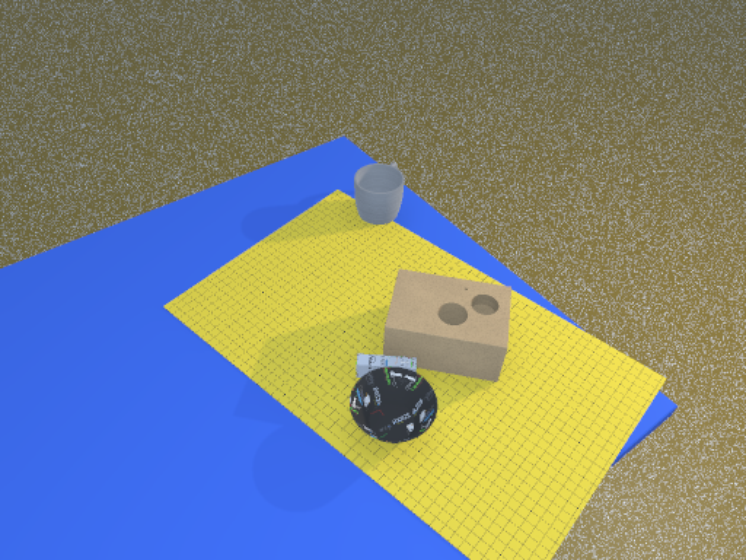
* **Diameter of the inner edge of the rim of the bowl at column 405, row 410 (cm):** 11.2 cm
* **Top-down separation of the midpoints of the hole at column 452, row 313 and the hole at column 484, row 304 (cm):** 5.1 cm
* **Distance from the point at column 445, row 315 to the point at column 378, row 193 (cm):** 27.2 cm
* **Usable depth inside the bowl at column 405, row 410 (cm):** 4.6 cm
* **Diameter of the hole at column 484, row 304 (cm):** 4.0 cm
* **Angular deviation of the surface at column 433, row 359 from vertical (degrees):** 0°
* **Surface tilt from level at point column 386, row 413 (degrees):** 0°
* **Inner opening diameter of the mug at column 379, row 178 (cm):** 8.2 cm
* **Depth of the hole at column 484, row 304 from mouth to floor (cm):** 2.2 cm
